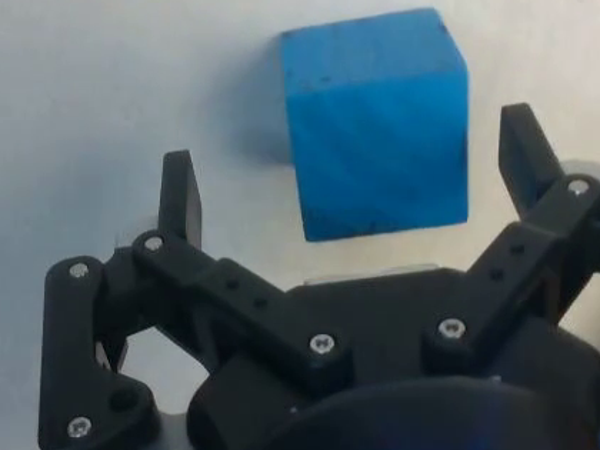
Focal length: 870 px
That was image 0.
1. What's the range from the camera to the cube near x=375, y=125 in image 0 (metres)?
The camera is 0.242 meters from the cube near x=375, y=125 in image 0.
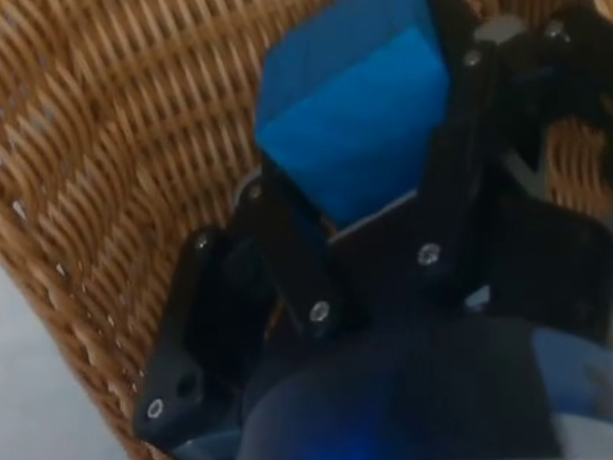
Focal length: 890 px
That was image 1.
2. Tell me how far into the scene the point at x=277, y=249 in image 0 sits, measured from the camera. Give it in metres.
0.326 meters from the camera.
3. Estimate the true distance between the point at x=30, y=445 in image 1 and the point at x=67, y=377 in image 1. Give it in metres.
I get 0.047 meters.
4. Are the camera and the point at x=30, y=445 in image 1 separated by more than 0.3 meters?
Yes.
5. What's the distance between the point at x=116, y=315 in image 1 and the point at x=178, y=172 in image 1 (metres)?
Straight line: 0.051 meters.
